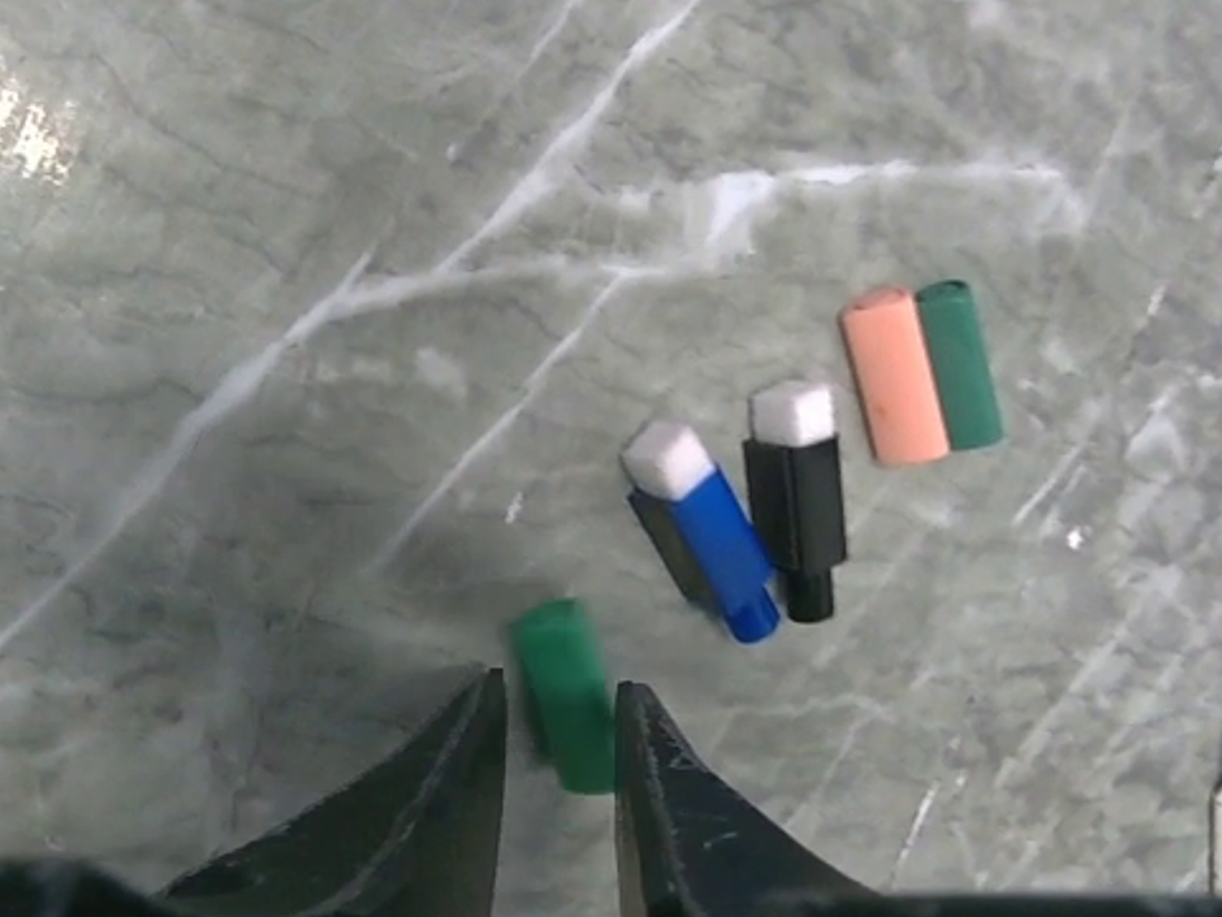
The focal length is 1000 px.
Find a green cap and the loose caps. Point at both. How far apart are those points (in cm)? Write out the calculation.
Green cap: pixel (562, 674), depth: about 15.5 cm
Loose caps: pixel (900, 379), depth: about 17.4 cm
Gap in the image plane: about 7.7 cm
Depth gap = 17.4 - 15.5 = 1.9 cm
Distance = sqrt(gap in the image plane^2 + depth gap^2) = sqrt(7.7^2 + 1.9^2) = 7.9 cm
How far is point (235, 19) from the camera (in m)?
0.116
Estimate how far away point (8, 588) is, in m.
0.118
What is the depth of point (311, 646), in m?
0.139
